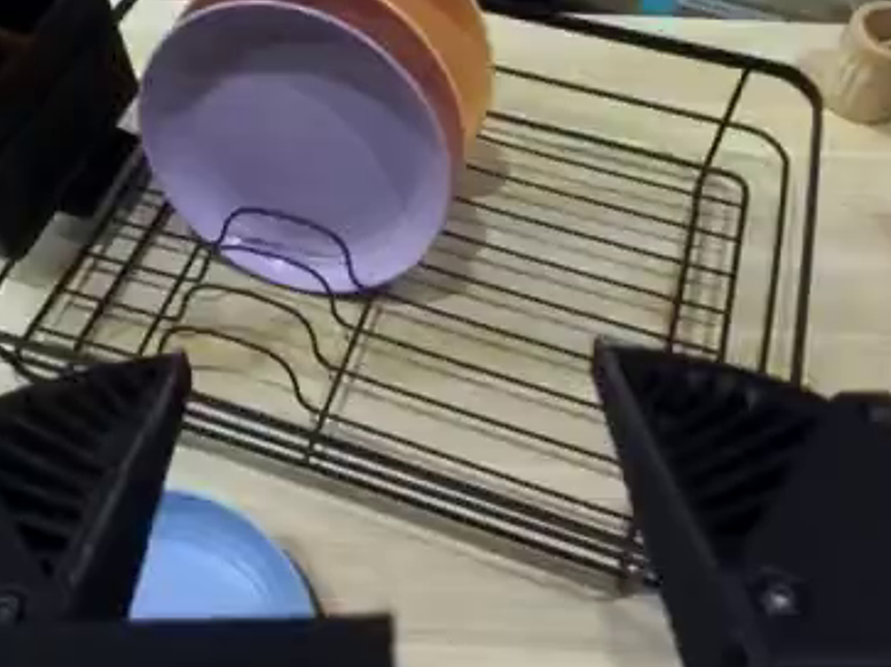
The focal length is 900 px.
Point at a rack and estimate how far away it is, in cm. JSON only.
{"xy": [627, 234], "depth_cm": 56.4}
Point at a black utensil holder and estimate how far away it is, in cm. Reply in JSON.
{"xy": [15, 158], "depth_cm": 47.6}
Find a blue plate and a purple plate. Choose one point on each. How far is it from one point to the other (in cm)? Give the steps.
Blue plate: at (217, 575), depth ≈ 43.8 cm
Purple plate: at (288, 123), depth ≈ 48.6 cm
Gap in the image plane ≈ 23.1 cm
Depth gap = 48.6 − 43.8 = 4.8 cm
Total distance = √(gap in the image plane² + depth gap²) = √(23.1² + 4.8²) = 23.6 cm
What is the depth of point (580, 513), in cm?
46.3
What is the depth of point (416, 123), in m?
0.460
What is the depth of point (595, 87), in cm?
63.7
